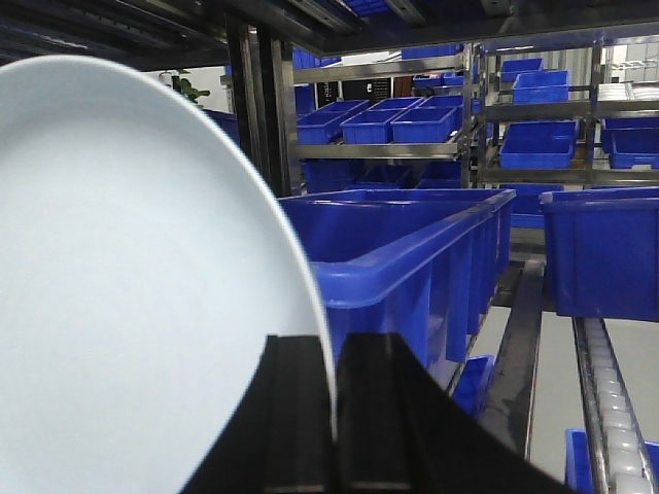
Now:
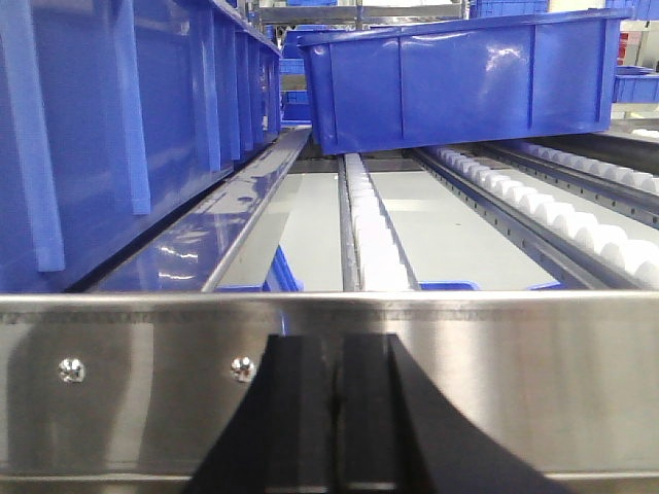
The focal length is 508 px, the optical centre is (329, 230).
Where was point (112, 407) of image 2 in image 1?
out of view
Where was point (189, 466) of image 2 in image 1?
out of view
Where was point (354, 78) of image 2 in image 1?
[600, 245]
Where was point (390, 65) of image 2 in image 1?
[644, 236]
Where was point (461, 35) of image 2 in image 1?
out of view
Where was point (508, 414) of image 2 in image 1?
out of view
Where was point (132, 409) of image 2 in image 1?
out of view
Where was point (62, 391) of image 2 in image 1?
out of view
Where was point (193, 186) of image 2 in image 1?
hidden
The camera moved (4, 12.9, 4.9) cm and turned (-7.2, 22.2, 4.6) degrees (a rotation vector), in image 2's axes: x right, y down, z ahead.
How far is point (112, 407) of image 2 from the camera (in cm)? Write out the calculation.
Match in image 1: out of view, so can't triangulate
Depth ≈ 15.6 cm
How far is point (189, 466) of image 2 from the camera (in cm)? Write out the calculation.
Match in image 1: out of view, so can't triangulate
Depth ≈ 16.0 cm
